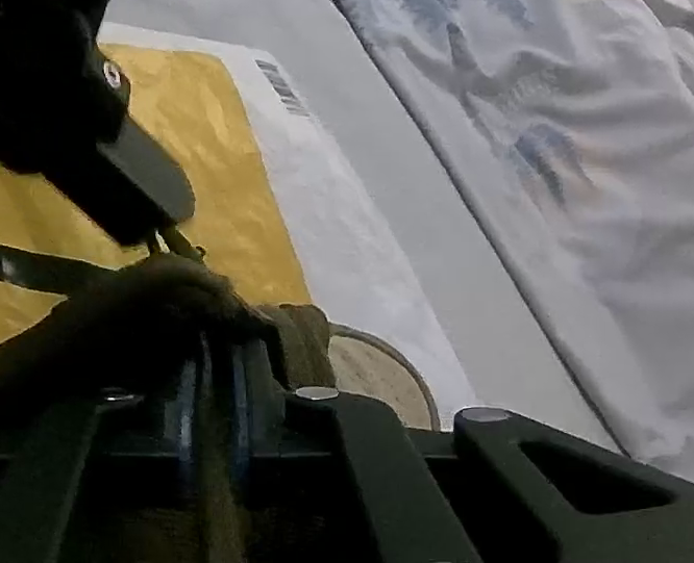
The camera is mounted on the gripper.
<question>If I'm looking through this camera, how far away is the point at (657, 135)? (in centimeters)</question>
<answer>81.9 cm.</answer>
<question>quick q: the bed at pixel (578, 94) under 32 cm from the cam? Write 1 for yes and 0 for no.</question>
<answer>0</answer>
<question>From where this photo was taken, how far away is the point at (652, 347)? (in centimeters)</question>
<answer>74.5 cm.</answer>
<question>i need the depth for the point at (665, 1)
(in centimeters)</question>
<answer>103.2 cm.</answer>
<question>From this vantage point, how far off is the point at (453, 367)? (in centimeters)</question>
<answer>38.3 cm.</answer>
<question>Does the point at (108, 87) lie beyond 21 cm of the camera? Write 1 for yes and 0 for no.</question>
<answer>0</answer>
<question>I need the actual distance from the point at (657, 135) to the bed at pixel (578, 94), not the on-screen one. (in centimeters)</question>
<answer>11.4 cm.</answer>
